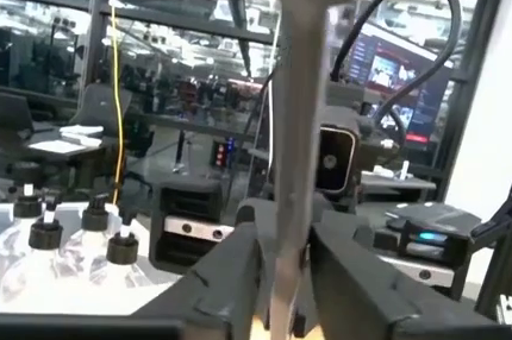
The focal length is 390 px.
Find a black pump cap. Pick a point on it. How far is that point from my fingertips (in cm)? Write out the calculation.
Where the fingertips would meet: at (273, 239), depth ≈ 11.0 cm
Black pump cap: at (122, 245), depth ≈ 39.1 cm
Ahead = object depth - fingertip depth = 39.1 - 11.0 = 28.1 cm
Right of the fingertips ≈ -12.8 cm
Down from the fingertips ≈ 5.6 cm
Distance = √(ahead² + right² + down²) = √(28.1² + (-12.8)² + 5.6²) = 31.4 cm
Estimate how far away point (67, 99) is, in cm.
360.8
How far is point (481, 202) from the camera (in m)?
3.15
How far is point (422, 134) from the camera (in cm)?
152.8
